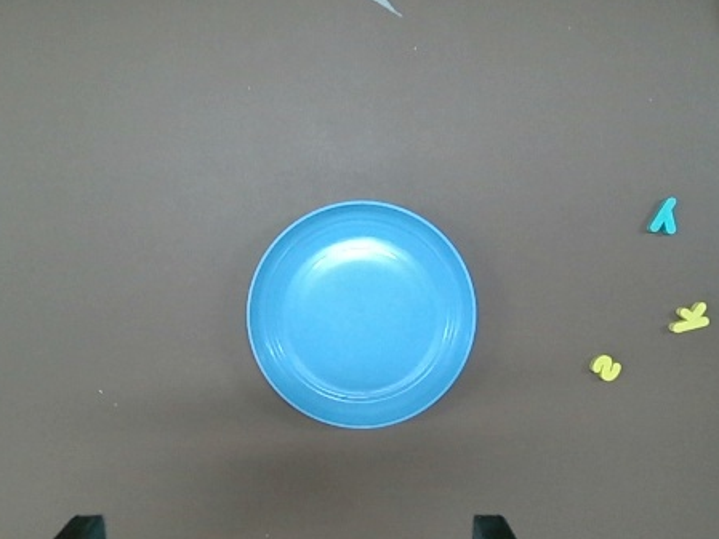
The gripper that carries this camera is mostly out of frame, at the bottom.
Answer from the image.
Laterally, the blue plate located at x=362, y=311 lies away from the gripper tips by 38 millimetres to the right.
The gripper's remaining advance to be level with the blue plate located at x=362, y=311 is 390 millimetres.
